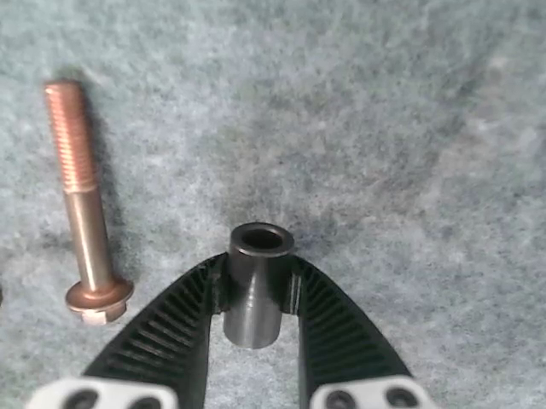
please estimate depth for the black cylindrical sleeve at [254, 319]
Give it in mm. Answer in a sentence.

From where the picture was taken, the black cylindrical sleeve at [254, 319] is about 117 mm away.

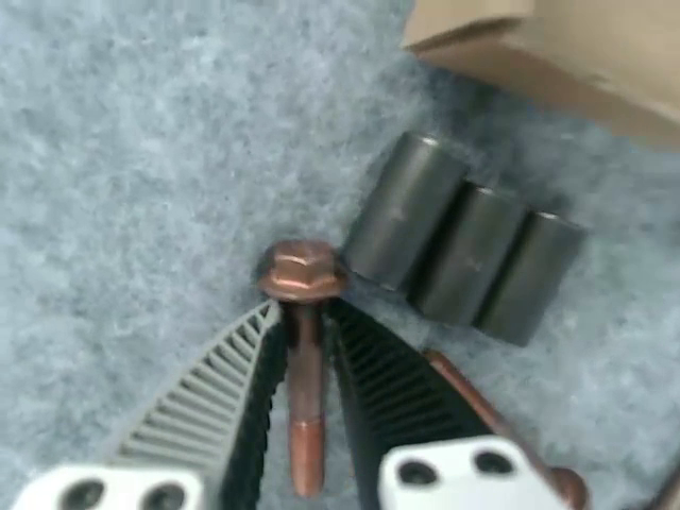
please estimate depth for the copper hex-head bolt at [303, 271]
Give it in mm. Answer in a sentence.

From where the picture was taken, the copper hex-head bolt at [303, 271] is about 111 mm away.

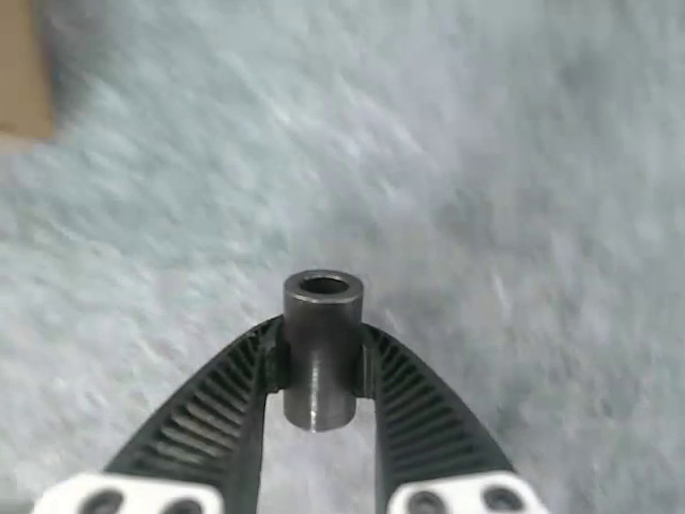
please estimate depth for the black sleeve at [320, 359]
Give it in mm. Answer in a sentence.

From where the picture was taken, the black sleeve at [320, 359] is about 113 mm away.

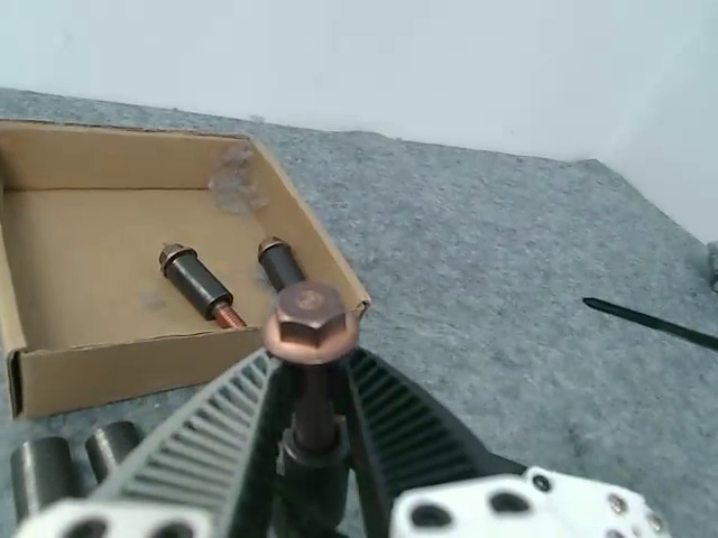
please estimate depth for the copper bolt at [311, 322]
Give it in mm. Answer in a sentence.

From where the picture was taken, the copper bolt at [311, 322] is about 111 mm away.

